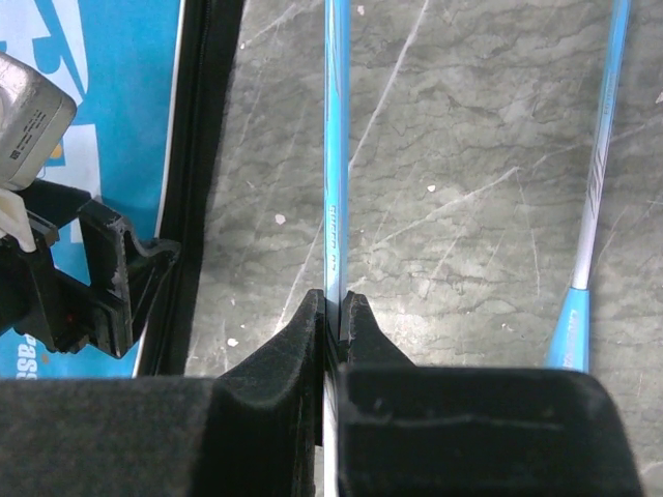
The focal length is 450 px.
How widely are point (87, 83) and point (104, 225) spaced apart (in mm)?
177

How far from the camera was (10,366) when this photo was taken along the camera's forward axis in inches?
14.38

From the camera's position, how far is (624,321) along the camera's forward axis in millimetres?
219

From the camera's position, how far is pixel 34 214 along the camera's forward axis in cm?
20.6

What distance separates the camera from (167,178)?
307 mm

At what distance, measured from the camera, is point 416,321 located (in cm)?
26.2

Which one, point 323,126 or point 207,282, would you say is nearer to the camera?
point 323,126

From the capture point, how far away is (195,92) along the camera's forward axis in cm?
29.9

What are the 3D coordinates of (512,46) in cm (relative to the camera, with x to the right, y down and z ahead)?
(9.3, -10.4, 22.3)

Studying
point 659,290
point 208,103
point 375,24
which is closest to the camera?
point 659,290

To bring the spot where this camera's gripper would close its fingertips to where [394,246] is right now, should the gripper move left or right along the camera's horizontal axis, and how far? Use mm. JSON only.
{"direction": "right", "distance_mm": 33}

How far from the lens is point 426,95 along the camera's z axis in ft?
0.80

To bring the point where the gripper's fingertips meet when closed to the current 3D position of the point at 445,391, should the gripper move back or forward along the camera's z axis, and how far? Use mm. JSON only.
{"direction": "back", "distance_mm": 117}

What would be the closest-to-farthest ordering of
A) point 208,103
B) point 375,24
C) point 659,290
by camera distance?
1. point 659,290
2. point 375,24
3. point 208,103

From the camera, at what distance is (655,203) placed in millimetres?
207

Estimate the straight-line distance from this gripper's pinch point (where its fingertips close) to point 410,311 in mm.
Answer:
123

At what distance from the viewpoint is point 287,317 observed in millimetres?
296

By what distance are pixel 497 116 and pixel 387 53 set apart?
7.1 cm

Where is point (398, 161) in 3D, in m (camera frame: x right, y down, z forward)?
(0.038, -0.050, 0.254)

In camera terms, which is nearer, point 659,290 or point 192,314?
point 659,290

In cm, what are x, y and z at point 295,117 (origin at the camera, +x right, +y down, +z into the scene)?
(-2.1, -8.0, 27.5)

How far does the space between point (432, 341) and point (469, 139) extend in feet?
0.38

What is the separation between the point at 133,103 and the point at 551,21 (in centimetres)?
26.3

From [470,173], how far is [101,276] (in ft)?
0.65

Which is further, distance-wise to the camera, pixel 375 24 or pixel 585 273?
pixel 375 24

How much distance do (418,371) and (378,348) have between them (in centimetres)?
5.9

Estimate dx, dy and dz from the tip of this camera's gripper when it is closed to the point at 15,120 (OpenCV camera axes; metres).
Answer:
(-0.116, -0.064, 0.016)
